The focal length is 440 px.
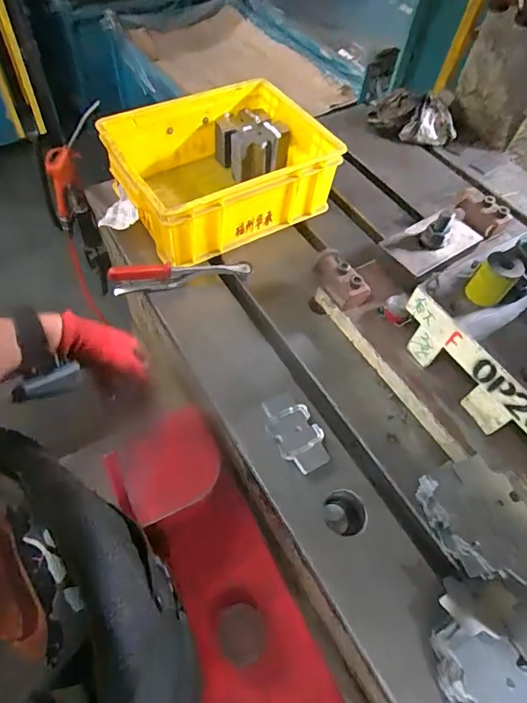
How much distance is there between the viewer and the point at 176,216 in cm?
62.8

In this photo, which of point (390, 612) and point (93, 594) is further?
point (390, 612)

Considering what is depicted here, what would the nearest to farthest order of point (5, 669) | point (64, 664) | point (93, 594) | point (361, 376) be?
point (5, 669) < point (64, 664) < point (93, 594) < point (361, 376)

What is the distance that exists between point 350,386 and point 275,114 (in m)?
0.542

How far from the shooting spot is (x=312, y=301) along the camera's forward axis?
0.687 m

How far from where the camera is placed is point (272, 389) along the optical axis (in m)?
0.589

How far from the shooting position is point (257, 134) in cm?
77.9

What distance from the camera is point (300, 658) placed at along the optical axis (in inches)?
20.62

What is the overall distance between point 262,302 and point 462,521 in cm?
38.4

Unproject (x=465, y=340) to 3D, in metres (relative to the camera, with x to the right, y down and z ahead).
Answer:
(0.237, -0.014, 0.531)

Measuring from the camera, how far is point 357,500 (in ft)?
1.763

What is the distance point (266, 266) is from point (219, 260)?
79mm

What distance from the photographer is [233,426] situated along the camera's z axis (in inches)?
22.72

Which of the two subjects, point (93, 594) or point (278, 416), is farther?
point (278, 416)

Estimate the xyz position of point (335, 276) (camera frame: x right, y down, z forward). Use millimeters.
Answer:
(104, -110, 643)

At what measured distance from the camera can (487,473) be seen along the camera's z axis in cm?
51.6

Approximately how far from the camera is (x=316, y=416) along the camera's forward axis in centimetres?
57.7

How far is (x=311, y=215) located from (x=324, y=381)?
13.15 inches

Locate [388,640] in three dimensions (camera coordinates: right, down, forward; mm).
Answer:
(132, 306, 485)

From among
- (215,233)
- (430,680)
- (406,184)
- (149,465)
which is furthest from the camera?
(406,184)

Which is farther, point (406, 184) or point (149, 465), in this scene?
point (406, 184)

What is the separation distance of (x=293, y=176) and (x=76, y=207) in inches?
18.88

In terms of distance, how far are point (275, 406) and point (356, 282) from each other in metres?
0.214
